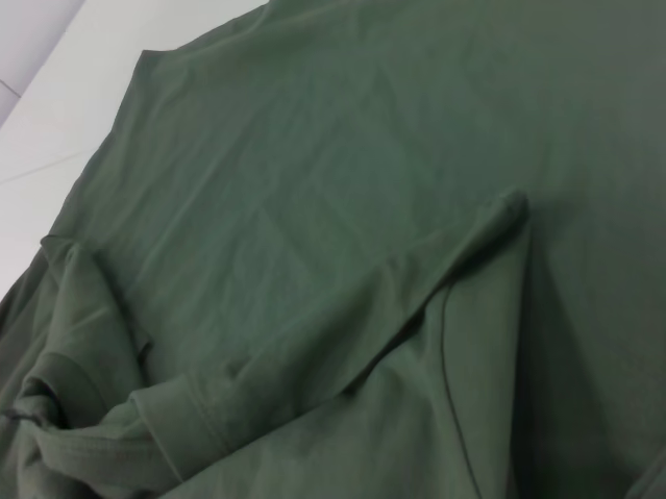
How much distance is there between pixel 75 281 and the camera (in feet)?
1.59

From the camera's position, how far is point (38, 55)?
3.353 ft

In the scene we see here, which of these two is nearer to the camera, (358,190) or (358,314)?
(358,314)

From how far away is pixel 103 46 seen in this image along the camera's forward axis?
2.854ft

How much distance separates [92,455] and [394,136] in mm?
235

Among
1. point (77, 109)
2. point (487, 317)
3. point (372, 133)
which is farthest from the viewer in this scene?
point (77, 109)

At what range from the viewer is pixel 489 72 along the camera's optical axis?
0.35m

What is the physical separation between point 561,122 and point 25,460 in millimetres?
350

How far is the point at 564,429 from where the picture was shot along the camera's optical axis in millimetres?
223

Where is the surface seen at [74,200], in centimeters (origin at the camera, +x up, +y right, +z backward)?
(4.6, -24.4, -60.3)

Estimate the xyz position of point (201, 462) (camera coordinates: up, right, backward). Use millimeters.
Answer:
(-98, -61, -293)

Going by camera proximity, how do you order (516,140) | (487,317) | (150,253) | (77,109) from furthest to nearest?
(77,109)
(150,253)
(516,140)
(487,317)

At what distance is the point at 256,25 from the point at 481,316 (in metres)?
0.43

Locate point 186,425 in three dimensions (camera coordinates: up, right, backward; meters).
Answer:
(-0.082, -0.069, -0.297)

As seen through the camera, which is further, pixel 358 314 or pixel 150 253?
pixel 150 253

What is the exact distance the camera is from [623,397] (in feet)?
0.71

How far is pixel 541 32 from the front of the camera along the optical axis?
0.34 meters

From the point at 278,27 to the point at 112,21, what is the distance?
0.47m

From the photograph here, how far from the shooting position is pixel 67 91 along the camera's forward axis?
0.85 metres

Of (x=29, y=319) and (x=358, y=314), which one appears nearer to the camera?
(x=358, y=314)

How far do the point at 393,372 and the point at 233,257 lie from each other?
6.29 inches

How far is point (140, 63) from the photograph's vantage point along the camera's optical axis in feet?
2.33
